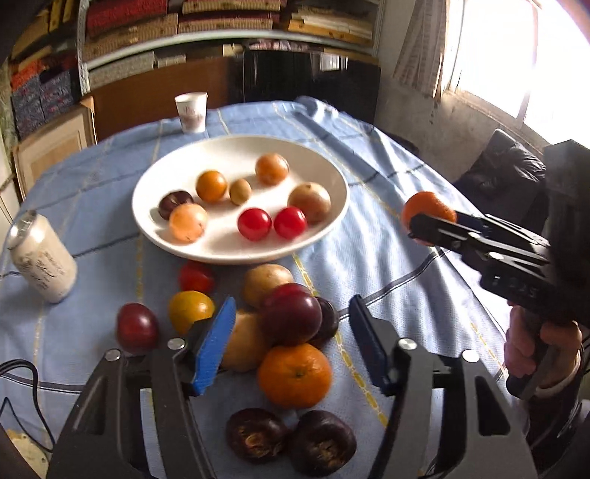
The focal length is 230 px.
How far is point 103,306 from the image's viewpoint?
6.08 inches

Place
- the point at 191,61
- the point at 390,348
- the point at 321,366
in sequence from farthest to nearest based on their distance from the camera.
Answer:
the point at 191,61 > the point at 321,366 > the point at 390,348

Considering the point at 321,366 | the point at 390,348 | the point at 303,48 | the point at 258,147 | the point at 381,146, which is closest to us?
the point at 390,348

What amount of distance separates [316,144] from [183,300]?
38.0 centimetres

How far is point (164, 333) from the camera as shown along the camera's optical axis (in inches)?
6.05

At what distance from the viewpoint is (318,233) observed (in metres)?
0.216

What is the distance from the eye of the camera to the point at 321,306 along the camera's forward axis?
0.550 ft

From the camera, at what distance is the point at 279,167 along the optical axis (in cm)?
27.7

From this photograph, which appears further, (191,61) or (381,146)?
(191,61)

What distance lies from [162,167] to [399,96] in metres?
1.634

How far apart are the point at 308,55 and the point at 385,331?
1434 mm

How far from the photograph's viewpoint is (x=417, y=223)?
0.143 meters

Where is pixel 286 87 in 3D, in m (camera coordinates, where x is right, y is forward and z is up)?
(-0.045, 1.096, 0.871)

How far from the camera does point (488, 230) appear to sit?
5.49 inches

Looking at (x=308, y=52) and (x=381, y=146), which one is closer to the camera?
(x=381, y=146)

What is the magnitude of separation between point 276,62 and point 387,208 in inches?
45.80

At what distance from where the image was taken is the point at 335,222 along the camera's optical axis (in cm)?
21.1

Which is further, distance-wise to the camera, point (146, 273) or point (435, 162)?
point (435, 162)

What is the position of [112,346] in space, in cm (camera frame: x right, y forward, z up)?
(-15.6, 13.2, -9.1)

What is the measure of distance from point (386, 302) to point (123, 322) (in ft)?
0.730

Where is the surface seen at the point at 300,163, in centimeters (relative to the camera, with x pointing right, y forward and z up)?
(0.9, 32.4, 11.1)

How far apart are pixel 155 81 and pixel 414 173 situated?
126.2 cm

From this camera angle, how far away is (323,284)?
8.11 inches
